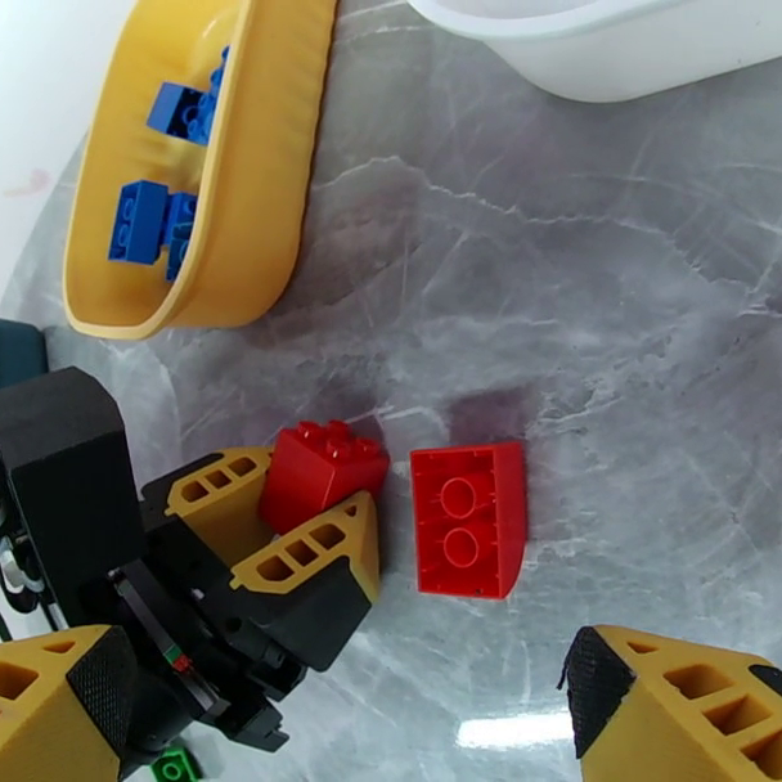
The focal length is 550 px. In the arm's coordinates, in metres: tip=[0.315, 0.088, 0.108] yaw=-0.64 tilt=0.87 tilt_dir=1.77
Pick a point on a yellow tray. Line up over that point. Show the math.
Yellow tray: pixel (251, 178)
Going straight down, the gripper lands at: (552, 555)
Offset right in the image ≈ -0.099 m
Offset up in the image ≈ 0.142 m
Image right, in the arm's axes = (cos(yaw), sin(yaw)) = (cos(-0.64), sin(-0.64)) = (0.802, -0.597)
Image up, in the arm's axes = (-sin(yaw), cos(yaw)) = (0.597, 0.802)
Move = offset right × image right + offset up × image up = -0.099 × (0.802, -0.597) + 0.142 × (0.597, 0.802) = (0.005, 0.173) m
Goal = tip + move = (0.315, 0.088) + (0.005, 0.173) = (0.320, 0.261) m
Length of the move = √(0.005² + 0.173²) = 0.173 m
Lined up before moving (within 0.02 m)? 0.173 ≥ 0.02, so no
